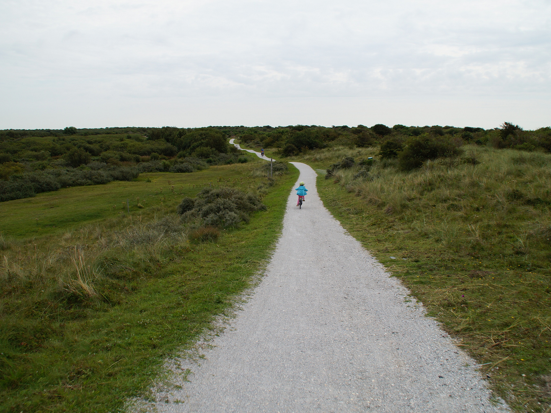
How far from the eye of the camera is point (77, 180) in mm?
37258

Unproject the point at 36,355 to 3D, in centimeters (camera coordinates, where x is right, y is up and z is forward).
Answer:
(-271, -169, 361)

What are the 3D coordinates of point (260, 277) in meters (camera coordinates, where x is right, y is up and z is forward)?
(-0.32, -1.48, 6.62)

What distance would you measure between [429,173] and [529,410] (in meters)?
13.4

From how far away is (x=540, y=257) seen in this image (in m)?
6.05

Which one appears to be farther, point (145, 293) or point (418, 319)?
point (145, 293)

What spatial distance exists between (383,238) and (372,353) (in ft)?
19.3

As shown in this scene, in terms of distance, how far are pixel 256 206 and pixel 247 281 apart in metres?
9.65

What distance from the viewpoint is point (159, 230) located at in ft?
40.5

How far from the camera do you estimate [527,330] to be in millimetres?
3921

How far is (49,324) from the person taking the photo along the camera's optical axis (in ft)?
14.1

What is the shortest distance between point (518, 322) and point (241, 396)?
12.0 feet

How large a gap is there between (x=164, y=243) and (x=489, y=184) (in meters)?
10.8

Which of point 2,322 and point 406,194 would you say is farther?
point 406,194

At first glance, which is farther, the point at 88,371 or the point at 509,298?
the point at 509,298

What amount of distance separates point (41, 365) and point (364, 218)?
416 inches

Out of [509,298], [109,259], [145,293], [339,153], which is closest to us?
[509,298]

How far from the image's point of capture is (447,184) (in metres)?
12.3

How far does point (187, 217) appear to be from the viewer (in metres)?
16.5

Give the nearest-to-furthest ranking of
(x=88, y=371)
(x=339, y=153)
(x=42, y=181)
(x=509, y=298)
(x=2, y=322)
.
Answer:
(x=88, y=371) → (x=2, y=322) → (x=509, y=298) → (x=42, y=181) → (x=339, y=153)

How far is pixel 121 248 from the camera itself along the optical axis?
8.68 m

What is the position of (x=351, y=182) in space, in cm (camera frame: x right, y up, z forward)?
(458, 148, 1914)

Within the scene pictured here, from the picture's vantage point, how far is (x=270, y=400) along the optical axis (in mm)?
3077
